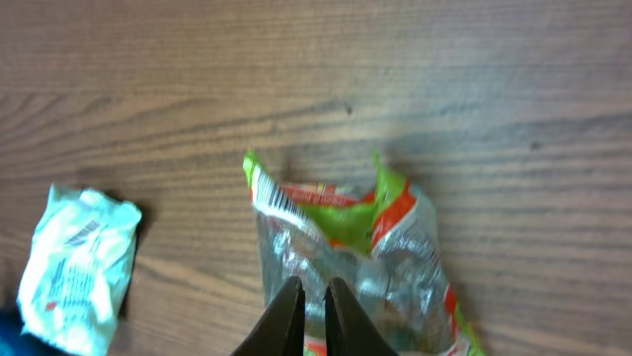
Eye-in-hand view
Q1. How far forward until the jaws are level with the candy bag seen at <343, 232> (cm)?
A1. 7.1

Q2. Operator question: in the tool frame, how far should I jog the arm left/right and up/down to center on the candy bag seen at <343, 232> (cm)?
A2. 1.6 to the right / 2.7 down

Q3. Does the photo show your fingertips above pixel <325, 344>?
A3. yes

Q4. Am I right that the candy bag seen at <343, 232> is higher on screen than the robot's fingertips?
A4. yes

